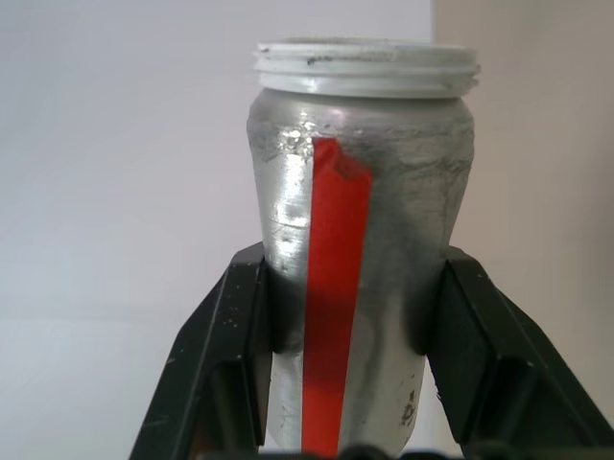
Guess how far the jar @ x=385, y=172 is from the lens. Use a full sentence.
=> The jar @ x=385, y=172 has a depth from the camera of 0.060 meters.
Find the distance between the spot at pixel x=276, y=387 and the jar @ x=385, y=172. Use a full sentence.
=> Between the spot at pixel x=276, y=387 and the jar @ x=385, y=172, the distance is 0.062 meters.
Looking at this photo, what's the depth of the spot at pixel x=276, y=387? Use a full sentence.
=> The photo places the spot at pixel x=276, y=387 at a depth of 0.093 meters.
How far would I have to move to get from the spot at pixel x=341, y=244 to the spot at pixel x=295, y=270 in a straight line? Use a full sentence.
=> Between the spot at pixel x=341, y=244 and the spot at pixel x=295, y=270, the distance is 0.014 meters.
